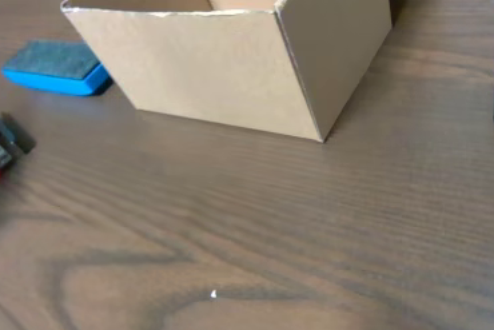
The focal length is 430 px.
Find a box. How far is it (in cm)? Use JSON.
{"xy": [238, 48], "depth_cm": 24.6}
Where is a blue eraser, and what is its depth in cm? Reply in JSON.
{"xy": [56, 66], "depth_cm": 42.4}
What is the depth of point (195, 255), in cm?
26.9
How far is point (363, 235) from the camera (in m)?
0.245
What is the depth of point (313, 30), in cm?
25.9
